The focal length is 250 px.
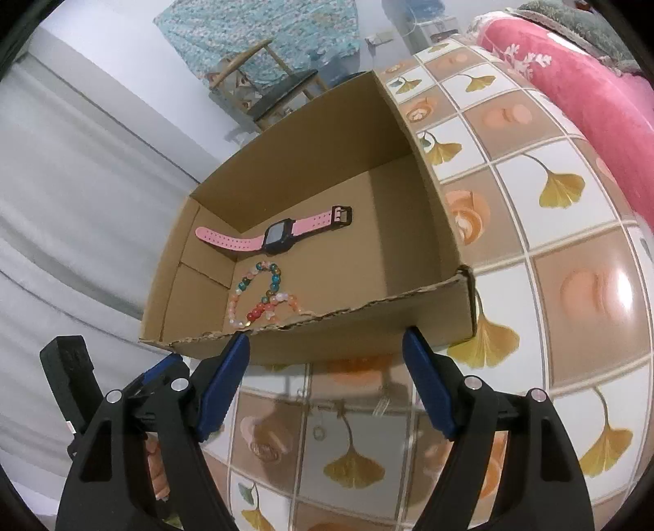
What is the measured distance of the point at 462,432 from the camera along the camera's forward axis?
0.053m

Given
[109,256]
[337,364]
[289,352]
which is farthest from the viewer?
[109,256]

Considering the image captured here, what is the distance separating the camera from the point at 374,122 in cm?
22.6

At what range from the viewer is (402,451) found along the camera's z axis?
0.137m

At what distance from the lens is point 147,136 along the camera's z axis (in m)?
1.135

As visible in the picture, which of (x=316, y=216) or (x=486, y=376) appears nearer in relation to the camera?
(x=486, y=376)

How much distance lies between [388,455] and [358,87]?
315mm

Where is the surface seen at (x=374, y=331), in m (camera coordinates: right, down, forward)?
(0.026, 0.032, 0.126)

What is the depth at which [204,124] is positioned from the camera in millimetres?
1320

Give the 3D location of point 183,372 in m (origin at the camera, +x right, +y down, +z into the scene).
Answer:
(-0.113, 0.083, 0.168)

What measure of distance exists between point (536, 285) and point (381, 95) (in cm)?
21.2

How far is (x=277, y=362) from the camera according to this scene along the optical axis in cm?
21.5

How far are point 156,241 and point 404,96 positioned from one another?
1380 millimetres

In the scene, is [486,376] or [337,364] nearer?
[486,376]

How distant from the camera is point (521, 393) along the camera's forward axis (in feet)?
0.356

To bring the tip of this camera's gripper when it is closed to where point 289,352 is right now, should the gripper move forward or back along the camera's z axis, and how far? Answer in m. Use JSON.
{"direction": "forward", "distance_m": 0.044}

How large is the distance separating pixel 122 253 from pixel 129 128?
837 mm

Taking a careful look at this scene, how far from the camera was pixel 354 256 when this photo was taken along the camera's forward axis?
0.779 ft

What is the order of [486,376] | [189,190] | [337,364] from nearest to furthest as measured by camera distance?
[486,376] < [337,364] < [189,190]

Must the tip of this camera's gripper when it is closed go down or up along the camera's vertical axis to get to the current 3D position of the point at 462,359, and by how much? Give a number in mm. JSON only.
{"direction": "down", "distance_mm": 25}

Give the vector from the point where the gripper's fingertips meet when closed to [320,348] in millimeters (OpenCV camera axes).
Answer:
(-3, 15, 30)

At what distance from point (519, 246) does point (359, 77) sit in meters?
0.203

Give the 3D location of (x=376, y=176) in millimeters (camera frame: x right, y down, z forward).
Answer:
(59, -106, 266)

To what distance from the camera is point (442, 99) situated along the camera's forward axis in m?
0.249

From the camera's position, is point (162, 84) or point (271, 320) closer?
point (271, 320)

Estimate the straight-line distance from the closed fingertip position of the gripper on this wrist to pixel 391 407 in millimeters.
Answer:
86
